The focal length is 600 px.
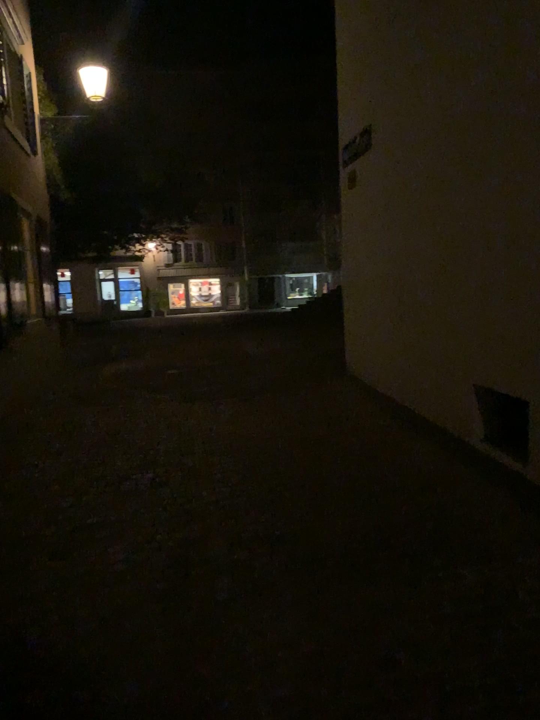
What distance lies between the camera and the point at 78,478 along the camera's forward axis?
410 cm

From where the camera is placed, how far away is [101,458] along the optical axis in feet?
14.8

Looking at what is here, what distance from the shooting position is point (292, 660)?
2152 mm

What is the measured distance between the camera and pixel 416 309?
15.4 ft

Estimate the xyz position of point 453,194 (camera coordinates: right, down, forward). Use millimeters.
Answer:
(1209, -1038, 3939)

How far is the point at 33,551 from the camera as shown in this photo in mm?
3057

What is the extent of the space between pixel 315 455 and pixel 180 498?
3.63 feet

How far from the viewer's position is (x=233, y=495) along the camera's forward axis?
3740 mm

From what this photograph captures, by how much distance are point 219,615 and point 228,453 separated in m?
2.13

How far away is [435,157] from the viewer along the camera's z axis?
414 centimetres

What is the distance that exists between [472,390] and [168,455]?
7.37ft

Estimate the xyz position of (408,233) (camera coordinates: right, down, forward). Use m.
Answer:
(1.10, -0.94, 4.77)

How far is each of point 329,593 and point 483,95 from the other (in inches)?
112

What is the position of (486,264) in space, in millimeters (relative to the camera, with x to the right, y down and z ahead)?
(1296, -522, 3568)

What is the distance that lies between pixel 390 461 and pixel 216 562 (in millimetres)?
1674

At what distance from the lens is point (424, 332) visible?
4.54m

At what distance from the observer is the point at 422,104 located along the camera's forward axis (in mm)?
4316

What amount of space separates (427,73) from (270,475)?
9.81ft
